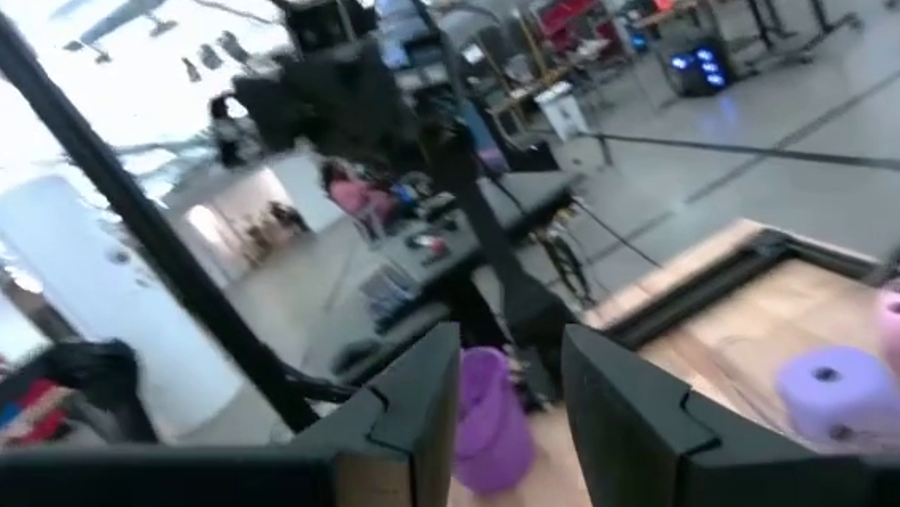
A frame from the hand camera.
What is the vertical displacement of the purple die seen at 840,391 from the gripper axis in the end effector's frame? (Unit: meters) A rough figure will do.
down: 0.20 meters
What's the approach-axis offset to the purple die seen at 840,391 from the fingertips? (Unit: meters) A rough figure will do.
0.26 meters
sideways move needed to align with the purple die seen at 840,391? (Unit: meters) A rough figure will do.
right: 0.30 meters
